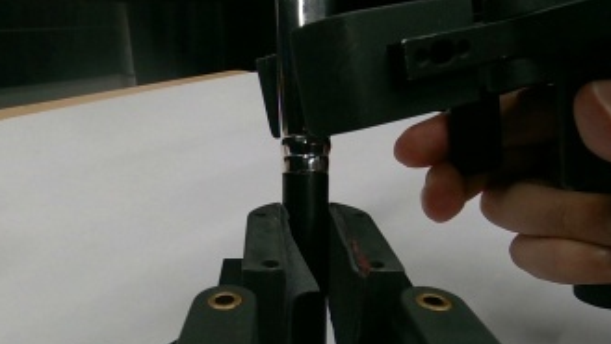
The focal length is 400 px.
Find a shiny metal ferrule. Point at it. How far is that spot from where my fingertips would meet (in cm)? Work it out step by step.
Where the fingertips would meet: pixel (300, 246), depth ≈ 11.4 cm
Shiny metal ferrule: pixel (305, 149), depth ≈ 8.8 cm
Ahead = object depth - fingertip depth = 8.8 - 11.4 = -2.6 cm
Right of the fingertips ≈ -0.1 cm
Down from the fingertips ≈ -2.3 cm
Total distance = √(ahead² + right² + down²) = √((-2.6)² + (-0.1)² + (-2.3)²) = 3.5 cm
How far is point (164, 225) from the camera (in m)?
0.247
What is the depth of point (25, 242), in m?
0.224
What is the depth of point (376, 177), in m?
0.323
